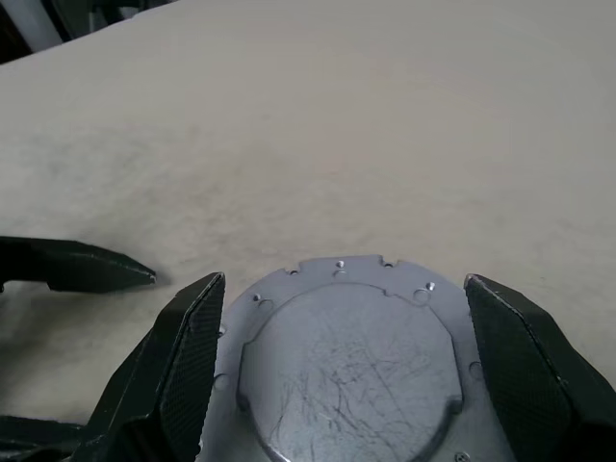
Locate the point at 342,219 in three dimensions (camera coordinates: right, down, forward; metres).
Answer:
(0.020, -0.005, 0.189)

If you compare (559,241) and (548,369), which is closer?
(548,369)

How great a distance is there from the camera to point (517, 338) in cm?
7.8

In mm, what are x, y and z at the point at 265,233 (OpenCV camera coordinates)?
(-19, 1, 191)

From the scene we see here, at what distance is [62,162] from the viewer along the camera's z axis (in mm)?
272

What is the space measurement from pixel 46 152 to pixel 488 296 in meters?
0.317

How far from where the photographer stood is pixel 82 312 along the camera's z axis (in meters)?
0.168

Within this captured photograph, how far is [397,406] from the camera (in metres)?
0.085

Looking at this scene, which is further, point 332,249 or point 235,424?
point 332,249

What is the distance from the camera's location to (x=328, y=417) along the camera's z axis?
0.284 ft

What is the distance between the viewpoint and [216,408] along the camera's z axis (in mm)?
96

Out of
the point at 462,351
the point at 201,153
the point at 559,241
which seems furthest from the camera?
the point at 201,153

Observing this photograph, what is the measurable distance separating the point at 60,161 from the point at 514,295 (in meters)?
0.299

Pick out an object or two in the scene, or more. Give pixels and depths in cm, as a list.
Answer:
- lid (348, 371): 9.3 cm

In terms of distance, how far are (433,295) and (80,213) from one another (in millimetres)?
207

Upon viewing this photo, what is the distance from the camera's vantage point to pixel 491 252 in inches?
6.23

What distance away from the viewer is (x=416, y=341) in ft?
0.311

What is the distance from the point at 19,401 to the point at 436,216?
0.188 m
